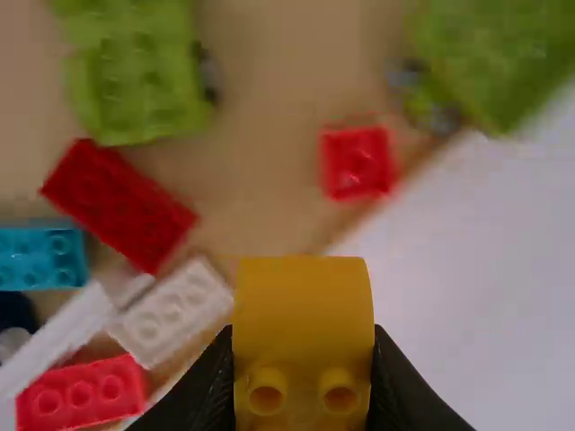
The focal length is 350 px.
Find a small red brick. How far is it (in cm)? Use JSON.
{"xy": [356, 162], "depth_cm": 16.4}
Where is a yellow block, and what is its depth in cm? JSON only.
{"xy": [304, 310], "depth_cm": 8.0}
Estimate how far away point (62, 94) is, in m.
0.175
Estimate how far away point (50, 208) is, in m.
0.186
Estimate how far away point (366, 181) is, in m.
0.166
